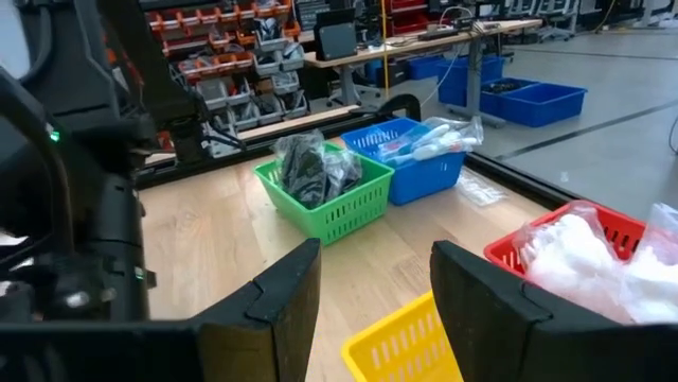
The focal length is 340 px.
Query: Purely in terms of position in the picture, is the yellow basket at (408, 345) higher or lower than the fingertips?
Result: In the picture, the yellow basket at (408, 345) appears lower than the fingertips.
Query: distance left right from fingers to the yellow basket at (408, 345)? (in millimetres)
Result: In the left-right direction, the yellow basket at (408, 345) is displaced from the claw by 32 mm right.
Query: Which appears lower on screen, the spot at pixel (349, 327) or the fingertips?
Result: The spot at pixel (349, 327) is lower in the photo.
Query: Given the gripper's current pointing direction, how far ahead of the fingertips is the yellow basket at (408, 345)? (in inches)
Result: Only counting the approach direction, the yellow basket at (408, 345) is forward of the fingertip plane by 2.8 in.
